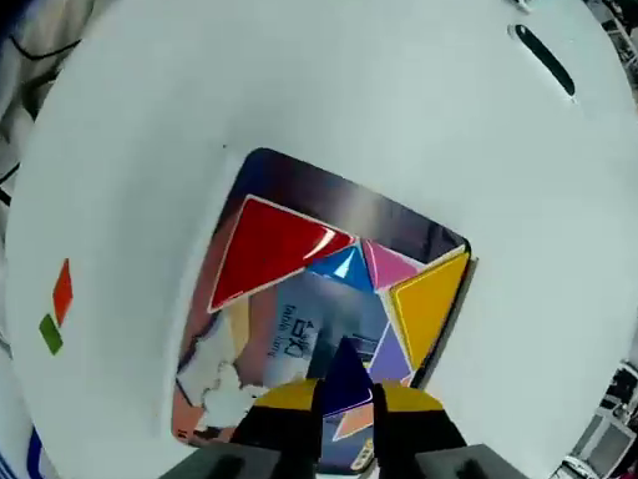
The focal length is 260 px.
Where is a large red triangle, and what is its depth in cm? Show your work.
Position in the image: (274, 242)
Edges: (245, 201), (283, 277)
Apparent size = √((283 - 245)² + (277 - 201)²) = 85 px
Physical size ≈ 4.3 cm
Depth = focal length · physical size / apparent size = 260 · 4.3 / 85 = 13.2 cm
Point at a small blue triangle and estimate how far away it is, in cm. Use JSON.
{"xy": [347, 267], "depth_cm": 13.9}
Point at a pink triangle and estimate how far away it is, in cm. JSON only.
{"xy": [388, 270], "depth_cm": 14.5}
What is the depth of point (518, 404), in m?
0.228
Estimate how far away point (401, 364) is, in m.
0.152
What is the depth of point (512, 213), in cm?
18.4
